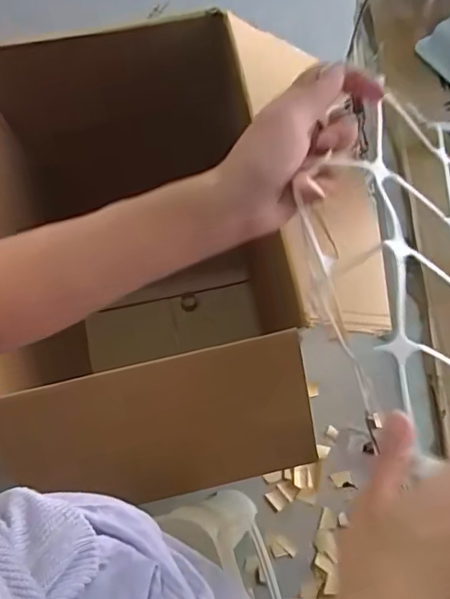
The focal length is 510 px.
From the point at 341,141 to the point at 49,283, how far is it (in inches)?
9.48

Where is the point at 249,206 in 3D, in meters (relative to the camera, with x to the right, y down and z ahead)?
(0.017, -0.062, 0.360)

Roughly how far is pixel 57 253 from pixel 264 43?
0.580 metres

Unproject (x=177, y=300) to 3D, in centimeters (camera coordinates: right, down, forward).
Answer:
(-10.4, 0.8, 114.9)

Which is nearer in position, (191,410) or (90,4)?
(191,410)

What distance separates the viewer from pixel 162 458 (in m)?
0.594

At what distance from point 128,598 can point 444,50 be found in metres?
0.561

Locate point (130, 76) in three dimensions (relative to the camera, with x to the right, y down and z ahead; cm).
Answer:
(-14.3, -33.5, 84.9)

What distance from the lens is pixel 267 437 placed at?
0.604 m

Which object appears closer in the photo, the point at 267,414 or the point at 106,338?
the point at 267,414

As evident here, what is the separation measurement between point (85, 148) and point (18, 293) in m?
0.575

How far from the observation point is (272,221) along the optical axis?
0.380 metres

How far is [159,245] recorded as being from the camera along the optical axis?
396 mm

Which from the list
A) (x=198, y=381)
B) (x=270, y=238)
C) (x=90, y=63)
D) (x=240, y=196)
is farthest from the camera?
(x=270, y=238)

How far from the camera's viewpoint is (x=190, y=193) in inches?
14.77

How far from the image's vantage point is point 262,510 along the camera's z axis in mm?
950

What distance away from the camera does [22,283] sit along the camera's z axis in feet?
1.307

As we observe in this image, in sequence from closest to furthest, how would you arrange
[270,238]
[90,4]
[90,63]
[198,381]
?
[198,381], [90,63], [270,238], [90,4]

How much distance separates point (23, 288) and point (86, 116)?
56.1 cm

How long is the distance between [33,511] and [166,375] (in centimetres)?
22.8

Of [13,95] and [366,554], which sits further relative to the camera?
[13,95]

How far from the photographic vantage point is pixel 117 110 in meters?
0.879

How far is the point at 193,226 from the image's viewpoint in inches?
15.13
